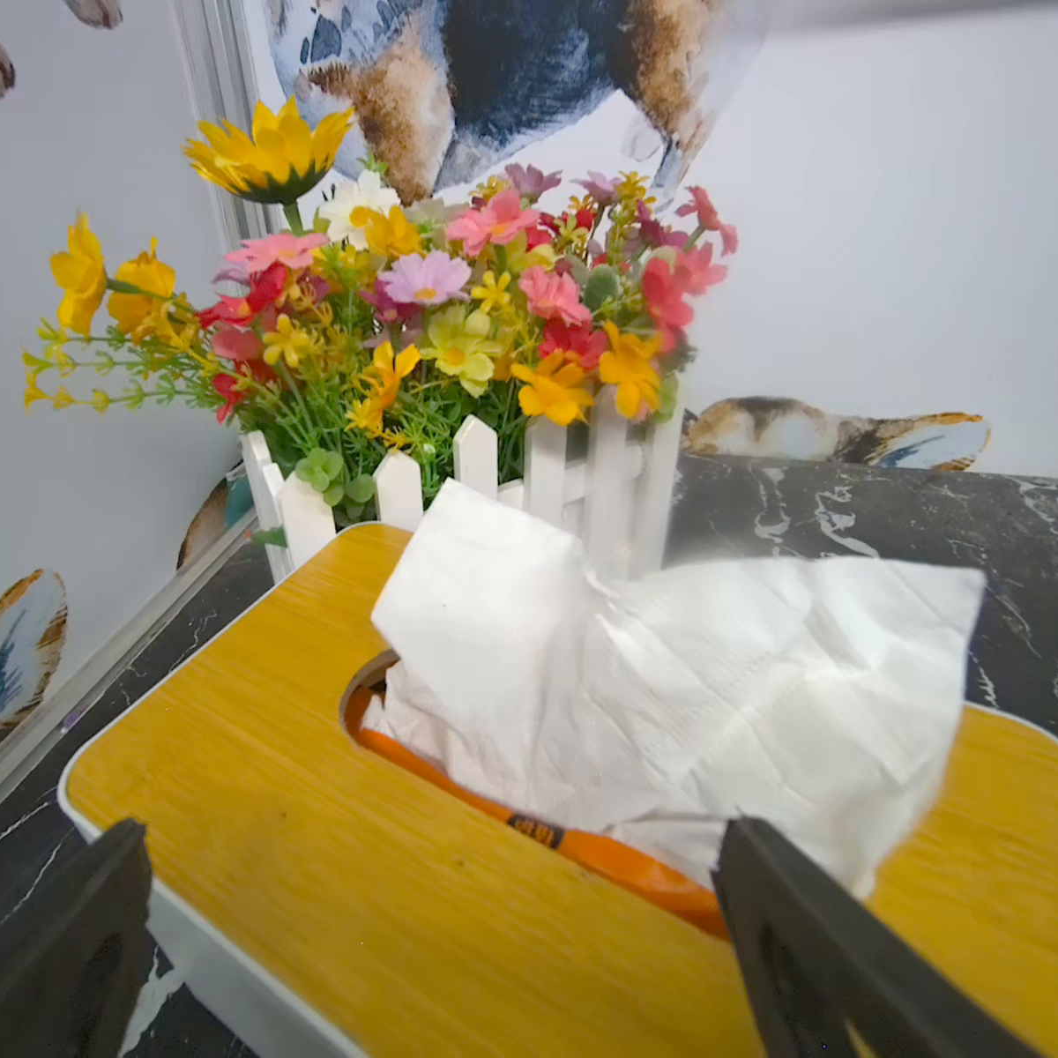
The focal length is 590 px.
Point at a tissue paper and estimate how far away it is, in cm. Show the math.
Position in the image: (682, 699)
Edges: (636, 847), (684, 566)
Size in the image = sqrt((684 - 636)^2 + (847 - 566)^2) = 285 px
Physical size: about 5.2 cm
Distance from the camera = focal length * physical size / size in the image = 590 * 5.2 / 285 = 10.8 cm
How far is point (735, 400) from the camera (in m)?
0.466
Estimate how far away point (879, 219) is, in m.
0.389
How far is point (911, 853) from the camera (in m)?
0.112
